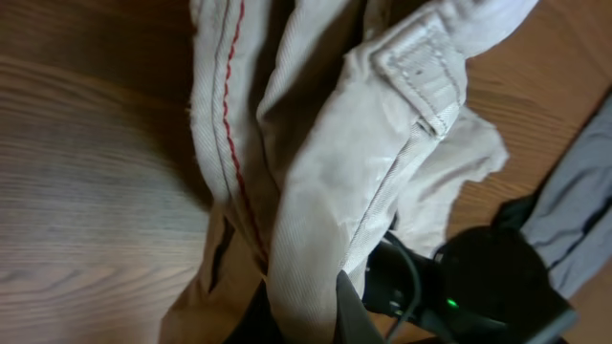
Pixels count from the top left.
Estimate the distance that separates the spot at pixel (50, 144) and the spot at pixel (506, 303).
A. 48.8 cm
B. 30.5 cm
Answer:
B
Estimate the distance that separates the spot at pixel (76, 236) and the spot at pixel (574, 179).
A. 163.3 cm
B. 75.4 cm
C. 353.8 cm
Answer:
B
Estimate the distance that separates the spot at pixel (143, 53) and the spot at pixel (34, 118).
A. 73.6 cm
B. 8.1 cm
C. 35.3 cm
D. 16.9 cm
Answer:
B
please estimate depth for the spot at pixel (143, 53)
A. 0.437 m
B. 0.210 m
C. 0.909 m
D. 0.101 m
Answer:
B
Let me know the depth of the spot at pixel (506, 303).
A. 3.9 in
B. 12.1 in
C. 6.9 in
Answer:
C
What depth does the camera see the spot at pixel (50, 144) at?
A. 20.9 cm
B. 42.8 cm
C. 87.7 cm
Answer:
A
